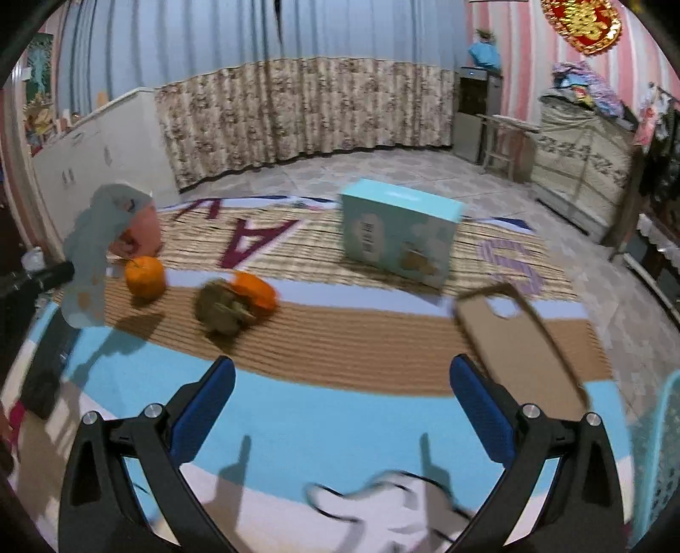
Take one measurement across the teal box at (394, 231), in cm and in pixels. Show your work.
Physical size ≈ 8.0 cm
Edge pixels: (385, 270), (406, 187)
Size in the image = sqrt((406 - 385)^2 + (270 - 187)^2) = 86 px
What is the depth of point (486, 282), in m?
0.23
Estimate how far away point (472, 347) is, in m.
0.17
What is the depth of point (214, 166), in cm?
187.4
